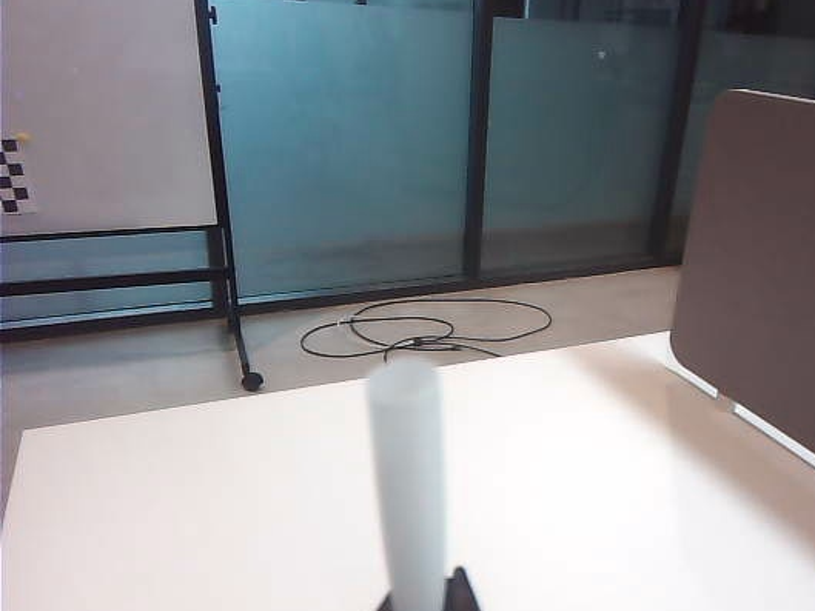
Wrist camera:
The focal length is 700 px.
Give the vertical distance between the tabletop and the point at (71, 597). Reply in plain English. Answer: It's 0.0 centimetres up.
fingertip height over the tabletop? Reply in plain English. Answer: The tips are 32.9 centimetres up.
